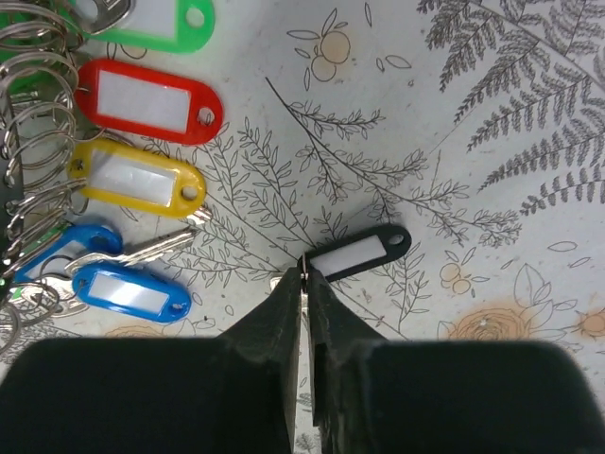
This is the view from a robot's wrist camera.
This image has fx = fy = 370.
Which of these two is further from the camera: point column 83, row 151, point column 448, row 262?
Point column 448, row 262
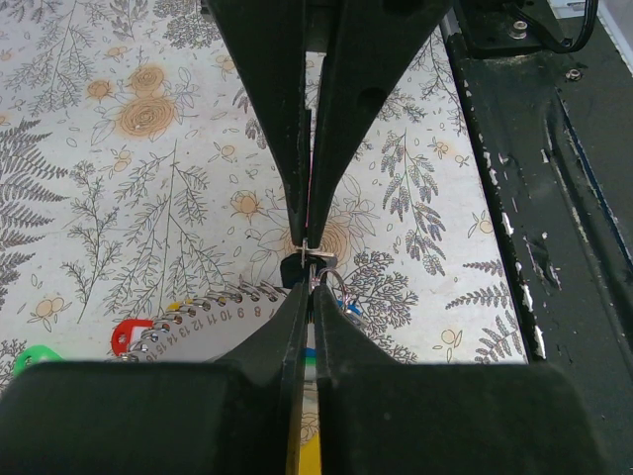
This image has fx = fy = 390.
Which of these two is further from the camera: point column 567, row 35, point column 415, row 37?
Point column 567, row 35
